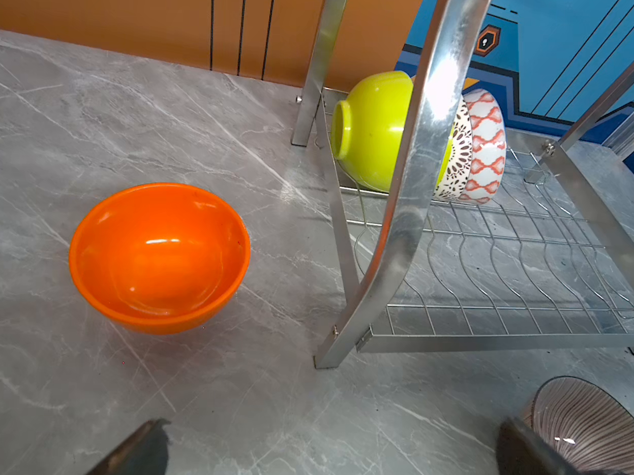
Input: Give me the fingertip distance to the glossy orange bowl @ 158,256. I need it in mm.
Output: 221 millimeters
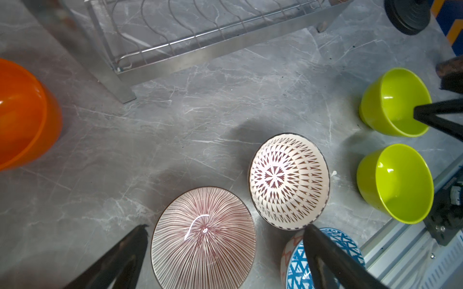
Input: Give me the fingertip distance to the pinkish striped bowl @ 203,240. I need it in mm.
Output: 142 millimeters
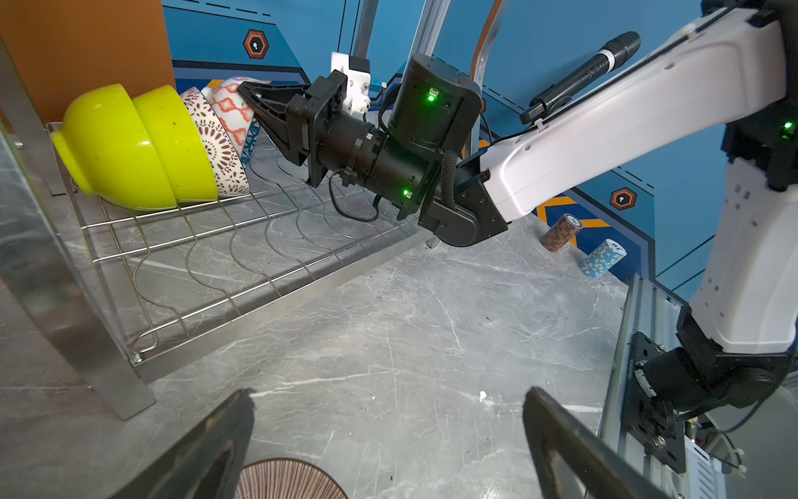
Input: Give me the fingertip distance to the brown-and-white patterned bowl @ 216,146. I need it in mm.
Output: 286 millimeters
